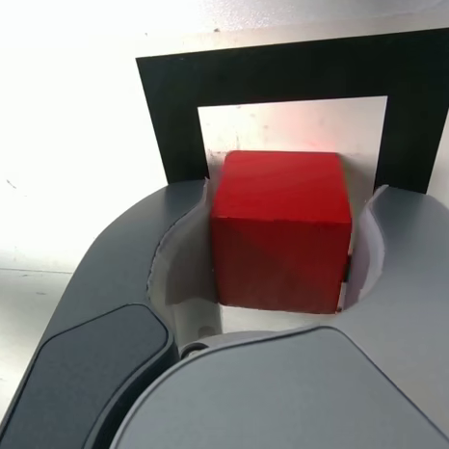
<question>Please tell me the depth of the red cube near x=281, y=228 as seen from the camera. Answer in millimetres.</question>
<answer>The depth is 108 mm.</answer>
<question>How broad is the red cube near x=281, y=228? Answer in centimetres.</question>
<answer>Looks like 4.0 cm.</answer>
